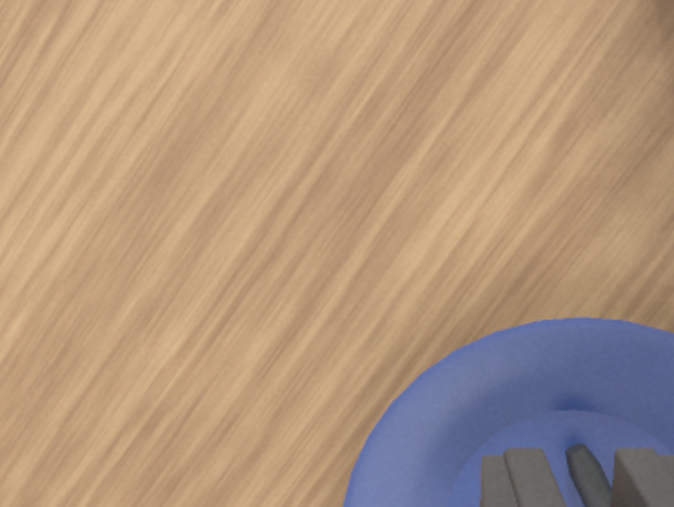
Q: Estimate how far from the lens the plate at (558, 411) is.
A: 24.1cm
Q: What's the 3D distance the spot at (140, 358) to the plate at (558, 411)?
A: 13.9cm
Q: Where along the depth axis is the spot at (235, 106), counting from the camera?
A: 25.2cm
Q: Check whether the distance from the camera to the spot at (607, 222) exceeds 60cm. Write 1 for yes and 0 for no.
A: 0
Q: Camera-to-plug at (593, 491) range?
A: 23.2cm
